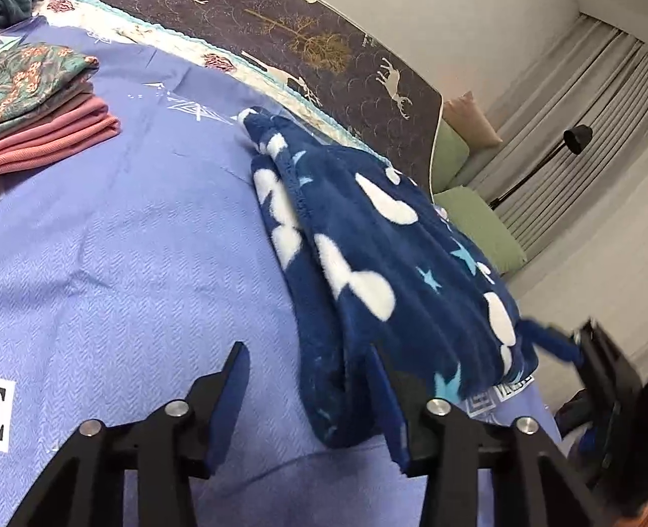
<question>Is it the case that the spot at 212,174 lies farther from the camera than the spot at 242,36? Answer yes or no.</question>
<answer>No</answer>
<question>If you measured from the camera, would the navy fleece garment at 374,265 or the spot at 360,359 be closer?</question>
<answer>spot at 360,359</answer>
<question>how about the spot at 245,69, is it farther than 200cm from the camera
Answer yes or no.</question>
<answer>No</answer>
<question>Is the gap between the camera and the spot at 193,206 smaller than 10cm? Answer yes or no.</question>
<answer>No</answer>
